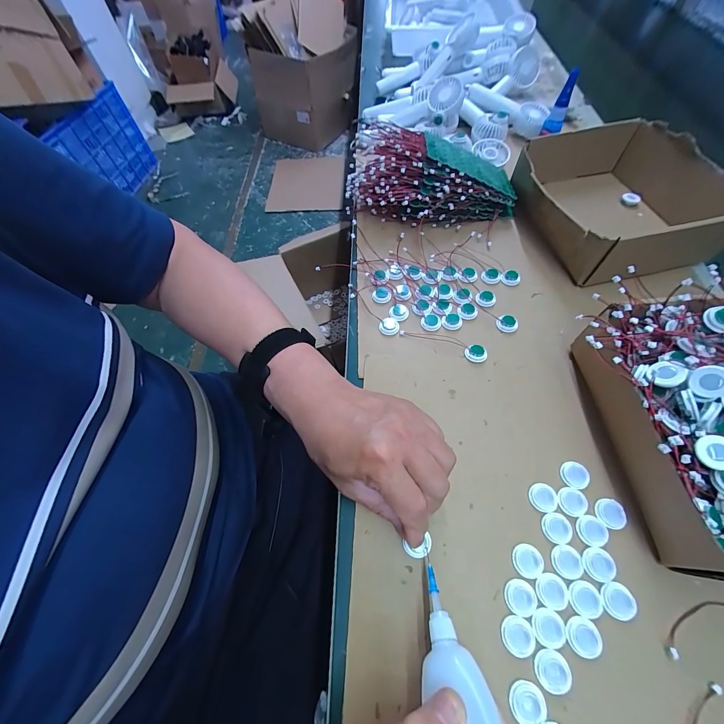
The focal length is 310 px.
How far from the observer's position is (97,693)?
0.220 metres

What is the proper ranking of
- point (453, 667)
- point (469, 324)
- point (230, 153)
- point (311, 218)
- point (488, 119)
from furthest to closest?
point (230, 153), point (311, 218), point (488, 119), point (469, 324), point (453, 667)

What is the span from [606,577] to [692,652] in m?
0.062

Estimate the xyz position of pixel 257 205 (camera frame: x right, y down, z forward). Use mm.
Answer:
(-562, -846, 1669)

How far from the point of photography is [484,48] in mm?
592

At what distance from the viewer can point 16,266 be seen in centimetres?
20.6

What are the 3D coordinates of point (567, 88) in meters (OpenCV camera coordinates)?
(0.285, -0.380, 0.429)

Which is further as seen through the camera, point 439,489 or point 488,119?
point 488,119

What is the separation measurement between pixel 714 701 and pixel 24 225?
0.561 m

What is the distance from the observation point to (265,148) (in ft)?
6.449

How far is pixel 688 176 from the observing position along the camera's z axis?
390 mm

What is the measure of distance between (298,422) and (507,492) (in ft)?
0.637

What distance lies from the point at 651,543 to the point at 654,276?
31.5 centimetres

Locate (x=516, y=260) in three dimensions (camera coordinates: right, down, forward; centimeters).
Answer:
(20.1, -13.2, 40.3)

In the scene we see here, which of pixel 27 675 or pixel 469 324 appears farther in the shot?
pixel 469 324

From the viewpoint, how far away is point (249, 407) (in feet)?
1.406

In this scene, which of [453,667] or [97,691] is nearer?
[453,667]

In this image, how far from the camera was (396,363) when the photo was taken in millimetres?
339

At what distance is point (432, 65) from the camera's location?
586mm

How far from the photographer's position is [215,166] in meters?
1.892

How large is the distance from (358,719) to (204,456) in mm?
233

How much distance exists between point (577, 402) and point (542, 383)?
0.118 feet

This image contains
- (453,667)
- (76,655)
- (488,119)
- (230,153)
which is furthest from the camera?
(230,153)
